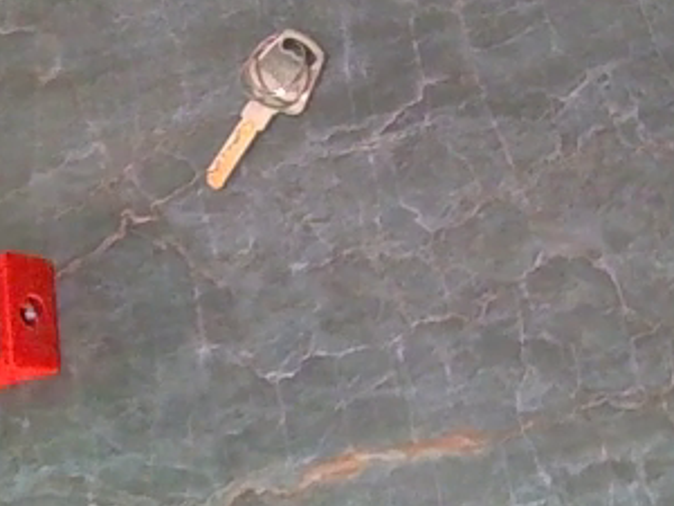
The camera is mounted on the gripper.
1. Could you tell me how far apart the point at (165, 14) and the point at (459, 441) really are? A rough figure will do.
0.17 meters
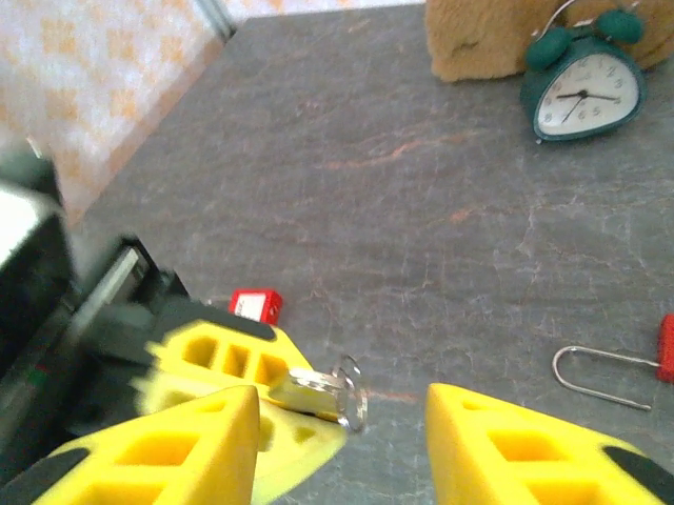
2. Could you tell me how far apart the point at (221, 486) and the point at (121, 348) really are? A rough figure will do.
0.08 meters
